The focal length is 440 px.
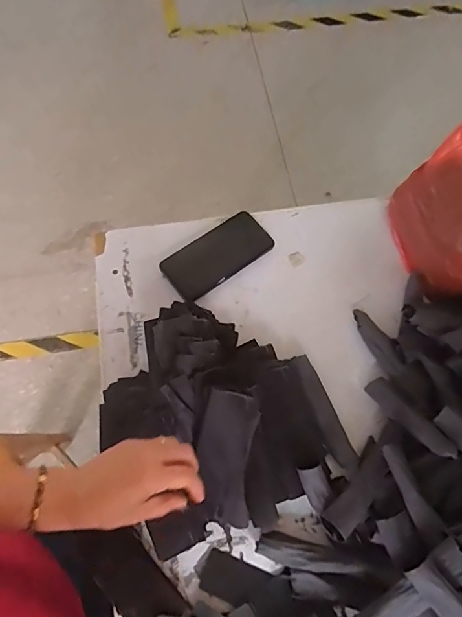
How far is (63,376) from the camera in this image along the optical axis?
1400mm

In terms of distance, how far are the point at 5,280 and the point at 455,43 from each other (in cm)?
200.3

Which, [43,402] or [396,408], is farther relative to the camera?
[43,402]

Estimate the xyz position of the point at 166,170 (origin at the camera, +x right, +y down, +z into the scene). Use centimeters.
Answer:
(-26.5, -56.6, 183.0)

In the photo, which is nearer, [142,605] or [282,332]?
[142,605]

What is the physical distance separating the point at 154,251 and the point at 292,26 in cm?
187.2

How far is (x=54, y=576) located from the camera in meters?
0.440

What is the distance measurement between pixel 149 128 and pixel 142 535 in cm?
172.2

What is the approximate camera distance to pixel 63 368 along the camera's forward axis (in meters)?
1.406

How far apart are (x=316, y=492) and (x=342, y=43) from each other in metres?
2.060

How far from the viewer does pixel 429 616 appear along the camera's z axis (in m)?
0.443

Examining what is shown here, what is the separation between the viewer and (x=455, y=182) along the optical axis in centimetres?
56.3

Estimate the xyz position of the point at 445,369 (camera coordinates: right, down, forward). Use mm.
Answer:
(267, 76, 552)

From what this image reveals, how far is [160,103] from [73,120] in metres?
0.377

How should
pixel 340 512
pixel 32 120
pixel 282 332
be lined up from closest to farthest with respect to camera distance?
1. pixel 340 512
2. pixel 282 332
3. pixel 32 120

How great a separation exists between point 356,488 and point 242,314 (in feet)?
0.896

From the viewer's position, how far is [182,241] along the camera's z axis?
2.225 feet

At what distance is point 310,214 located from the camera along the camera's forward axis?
70.7 centimetres

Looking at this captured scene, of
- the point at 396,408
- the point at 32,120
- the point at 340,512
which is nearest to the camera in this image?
the point at 340,512

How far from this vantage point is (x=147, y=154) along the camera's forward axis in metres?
1.840

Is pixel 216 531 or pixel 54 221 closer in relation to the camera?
pixel 216 531

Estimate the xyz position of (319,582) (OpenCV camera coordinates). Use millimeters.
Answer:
(101, 310, 505)

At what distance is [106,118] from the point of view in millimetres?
1870
